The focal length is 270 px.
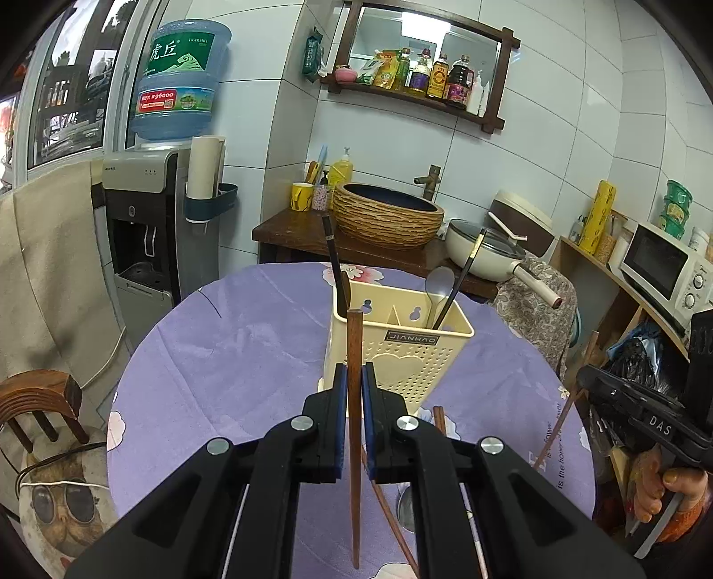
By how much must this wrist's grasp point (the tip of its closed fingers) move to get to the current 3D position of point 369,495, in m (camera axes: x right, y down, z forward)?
(0.015, 0.172, 0.104)

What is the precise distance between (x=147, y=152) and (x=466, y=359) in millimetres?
890

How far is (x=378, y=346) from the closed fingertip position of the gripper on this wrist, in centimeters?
12.4

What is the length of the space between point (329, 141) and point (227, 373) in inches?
41.33

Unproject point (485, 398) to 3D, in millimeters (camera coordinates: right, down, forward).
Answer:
(205, 154, 375)

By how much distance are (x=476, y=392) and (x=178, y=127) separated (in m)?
0.934

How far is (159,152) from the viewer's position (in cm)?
47.7

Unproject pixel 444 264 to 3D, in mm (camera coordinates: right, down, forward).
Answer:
(281, -113, 832)

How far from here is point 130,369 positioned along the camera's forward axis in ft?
0.903

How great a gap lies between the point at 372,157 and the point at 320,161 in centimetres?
21.9

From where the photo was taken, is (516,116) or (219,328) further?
(516,116)

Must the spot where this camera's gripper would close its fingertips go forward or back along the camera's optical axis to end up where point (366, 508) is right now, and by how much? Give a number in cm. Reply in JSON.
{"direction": "forward", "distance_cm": 9.0}

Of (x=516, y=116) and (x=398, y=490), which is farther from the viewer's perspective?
(x=516, y=116)

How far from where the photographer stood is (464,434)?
31.9cm

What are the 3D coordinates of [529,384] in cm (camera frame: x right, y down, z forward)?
(32.3, 15.7, 41.7)

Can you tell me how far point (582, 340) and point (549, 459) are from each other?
109.4 cm

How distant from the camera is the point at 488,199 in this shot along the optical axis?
1061 mm

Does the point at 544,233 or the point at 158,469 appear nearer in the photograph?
the point at 158,469

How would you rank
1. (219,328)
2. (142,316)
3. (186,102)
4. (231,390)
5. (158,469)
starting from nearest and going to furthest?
1. (158,469)
2. (231,390)
3. (219,328)
4. (186,102)
5. (142,316)

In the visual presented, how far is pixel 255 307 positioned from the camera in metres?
0.448

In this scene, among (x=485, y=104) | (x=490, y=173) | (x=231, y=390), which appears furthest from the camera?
(x=490, y=173)

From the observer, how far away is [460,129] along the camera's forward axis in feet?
3.038

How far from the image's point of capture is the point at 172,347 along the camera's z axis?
331mm

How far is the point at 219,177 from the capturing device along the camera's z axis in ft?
1.979

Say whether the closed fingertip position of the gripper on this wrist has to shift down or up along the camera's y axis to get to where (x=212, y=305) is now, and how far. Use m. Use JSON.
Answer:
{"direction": "up", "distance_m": 0.026}

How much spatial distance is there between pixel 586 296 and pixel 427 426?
149.2 centimetres

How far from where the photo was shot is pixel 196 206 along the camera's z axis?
1.969ft
